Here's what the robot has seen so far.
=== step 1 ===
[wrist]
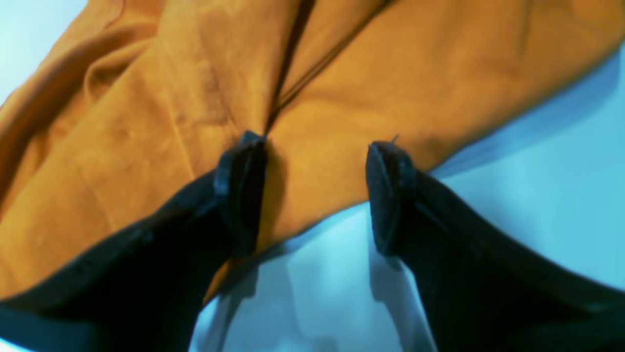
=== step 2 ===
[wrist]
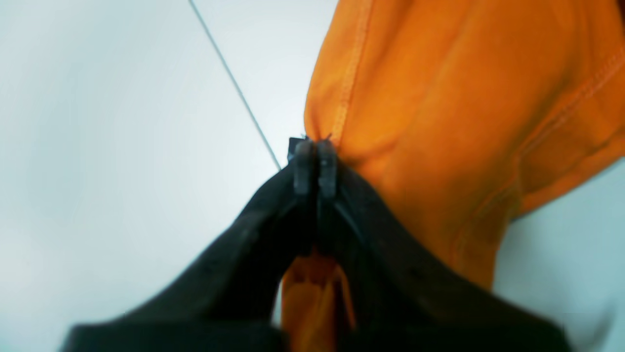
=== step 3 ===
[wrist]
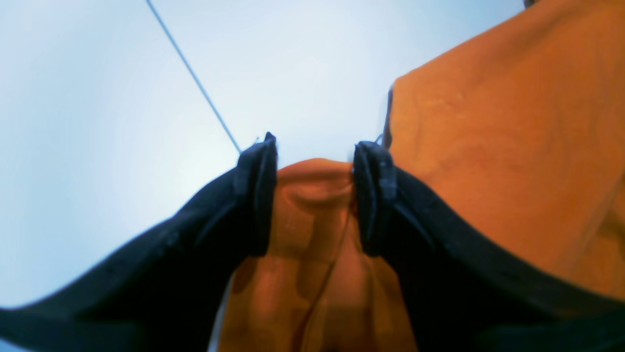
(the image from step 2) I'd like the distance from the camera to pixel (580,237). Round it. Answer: around 0.10 m
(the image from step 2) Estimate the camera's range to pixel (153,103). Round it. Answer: around 0.14 m
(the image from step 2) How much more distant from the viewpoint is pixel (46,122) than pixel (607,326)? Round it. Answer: around 0.06 m
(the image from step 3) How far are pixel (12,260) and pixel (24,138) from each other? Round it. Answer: around 0.06 m
